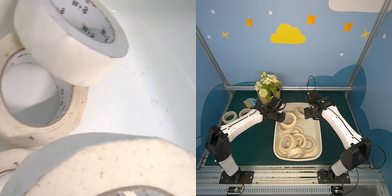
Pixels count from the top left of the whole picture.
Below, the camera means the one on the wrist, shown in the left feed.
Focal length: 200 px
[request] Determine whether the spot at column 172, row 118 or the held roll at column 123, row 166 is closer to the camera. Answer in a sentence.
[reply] For the spot at column 172, row 118 versus the held roll at column 123, row 166, closer to the camera is the held roll at column 123, row 166.
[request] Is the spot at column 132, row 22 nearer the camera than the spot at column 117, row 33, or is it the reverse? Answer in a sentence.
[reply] Of the spot at column 132, row 22 and the spot at column 117, row 33, the camera is closer to the spot at column 117, row 33.
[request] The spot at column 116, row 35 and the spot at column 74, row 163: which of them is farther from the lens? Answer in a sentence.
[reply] Of the spot at column 116, row 35 and the spot at column 74, row 163, the more remote from the camera is the spot at column 116, row 35.
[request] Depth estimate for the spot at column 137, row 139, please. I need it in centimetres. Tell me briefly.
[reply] The spot at column 137, row 139 sits 8.7cm from the camera.
